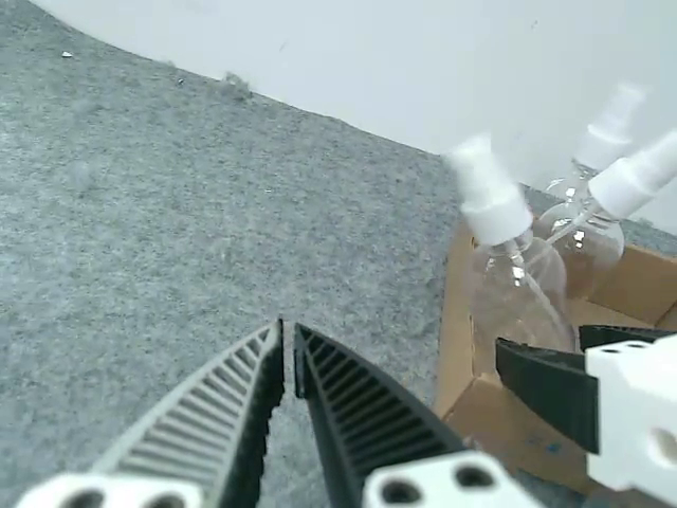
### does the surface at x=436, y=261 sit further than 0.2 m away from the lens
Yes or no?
yes

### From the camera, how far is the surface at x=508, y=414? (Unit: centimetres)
about 19.8 cm

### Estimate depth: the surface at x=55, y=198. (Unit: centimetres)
about 29.5 cm

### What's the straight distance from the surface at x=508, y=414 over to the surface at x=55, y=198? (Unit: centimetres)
about 28.1 cm

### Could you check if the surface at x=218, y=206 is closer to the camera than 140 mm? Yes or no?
no

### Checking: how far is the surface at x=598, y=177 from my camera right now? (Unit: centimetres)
about 21.8 cm

